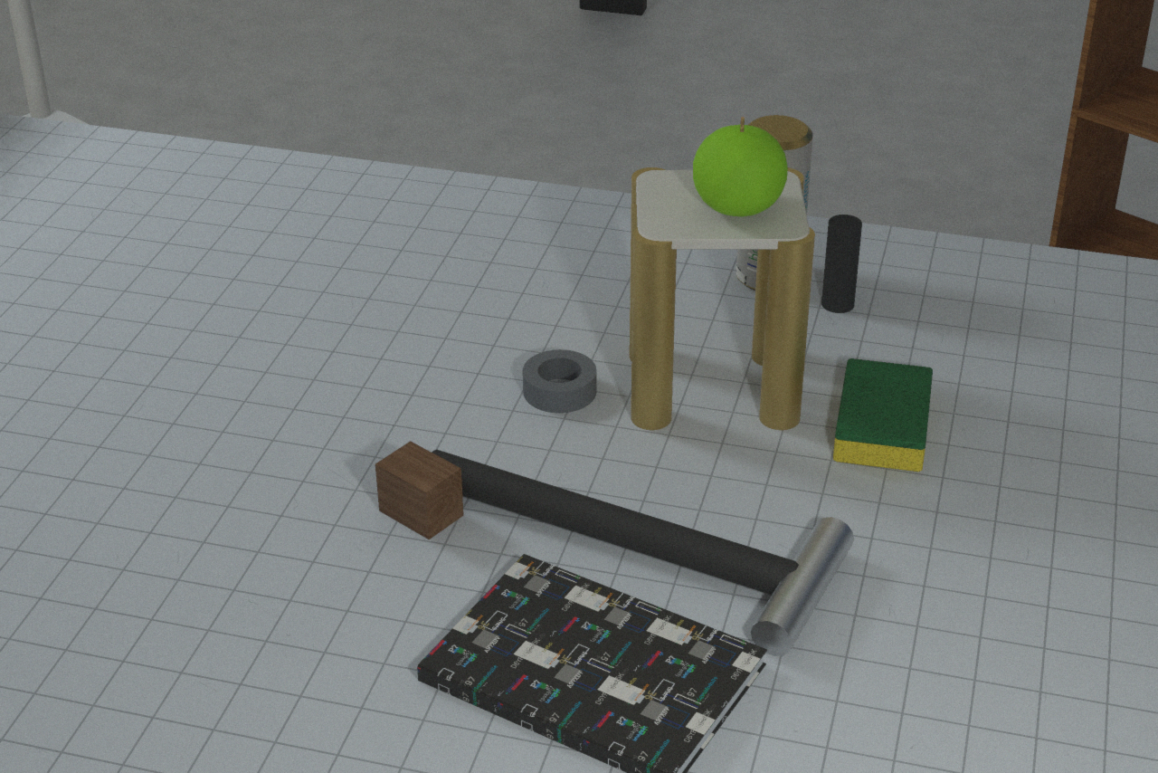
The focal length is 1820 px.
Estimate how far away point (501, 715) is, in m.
1.064
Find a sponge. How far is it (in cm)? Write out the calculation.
Position in the image: (883, 415)
Opposite edges: (839, 409), (927, 419)
Apparent size = √((927 − 839)² + (419 − 409)²) = 89 px
True size ≈ 6.1 cm
Distance = focal length × true size / apparent size = 1820 × 6.1 / 89 = 124.7 cm
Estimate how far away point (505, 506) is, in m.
1.210
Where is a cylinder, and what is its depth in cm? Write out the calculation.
Position in the image: (841, 263)
Opposite edges: (837, 313), (846, 214)
Apparent size = √((846 − 837)² + (313 − 214)²) = 99 px
True size ≈ 7.9 cm
Distance = focal length × true size / apparent size = 1820 × 7.9 / 99 = 145.2 cm
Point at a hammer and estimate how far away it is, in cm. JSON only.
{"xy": [679, 546], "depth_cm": 115.8}
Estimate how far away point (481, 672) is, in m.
1.078
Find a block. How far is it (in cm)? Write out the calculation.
Position in the image: (419, 490)
Opposite edges: (375, 464), (462, 514)
Apparent size = √((462 − 375)² + (514 − 464)²) = 100 px
True size ≈ 6.7 cm
Distance = focal length × true size / apparent size = 1820 × 6.7 / 100 = 121.9 cm
